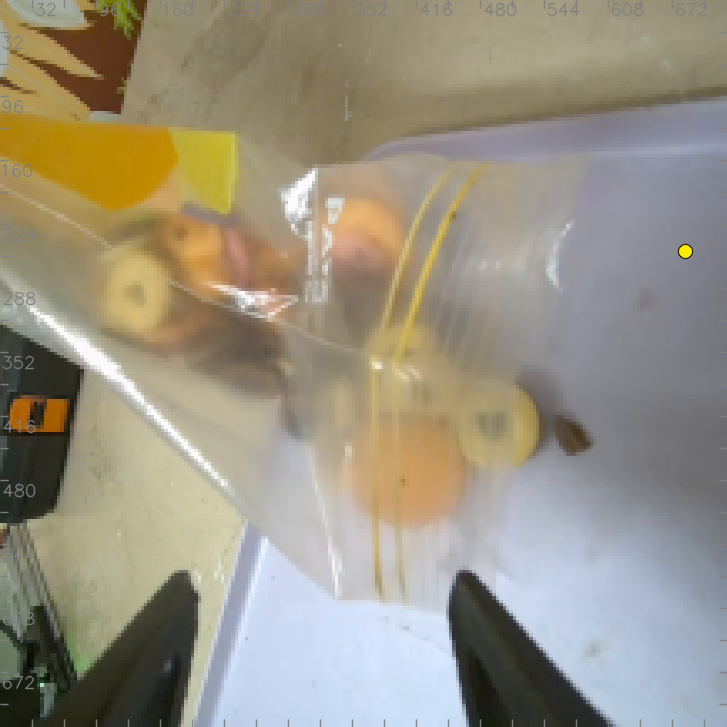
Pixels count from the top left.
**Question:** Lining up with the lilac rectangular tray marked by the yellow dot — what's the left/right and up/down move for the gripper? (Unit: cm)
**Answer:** right by 11.1 cm, up by 6.0 cm

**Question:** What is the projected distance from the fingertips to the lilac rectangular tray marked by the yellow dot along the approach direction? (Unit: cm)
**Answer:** 6.4 cm

